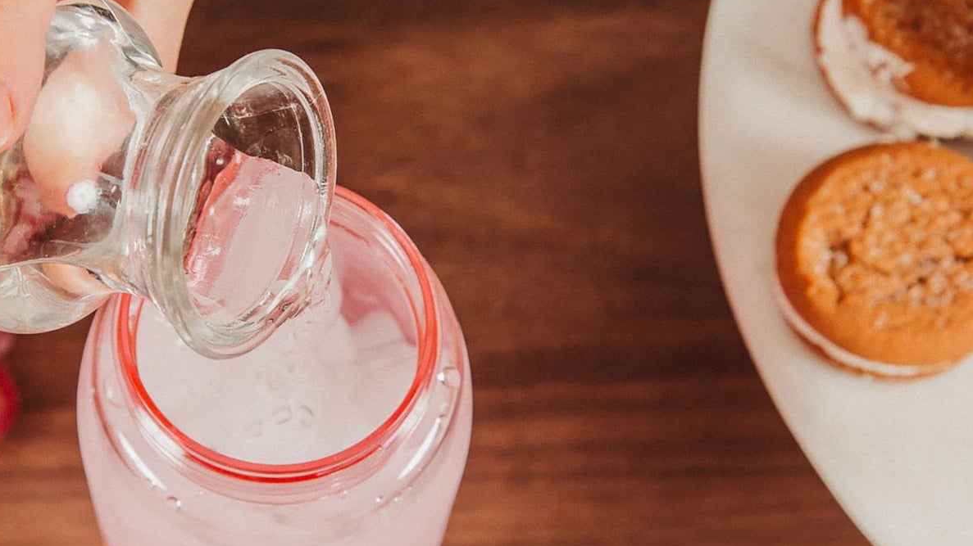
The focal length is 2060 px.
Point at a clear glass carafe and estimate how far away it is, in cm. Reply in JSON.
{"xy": [80, 186], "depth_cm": 38.0}
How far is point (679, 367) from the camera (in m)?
0.522
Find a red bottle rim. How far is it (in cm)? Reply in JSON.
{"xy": [344, 456], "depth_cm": 39.2}
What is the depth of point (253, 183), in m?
0.400
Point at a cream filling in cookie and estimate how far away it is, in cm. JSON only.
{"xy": [842, 351], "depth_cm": 46.9}
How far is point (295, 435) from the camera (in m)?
0.428
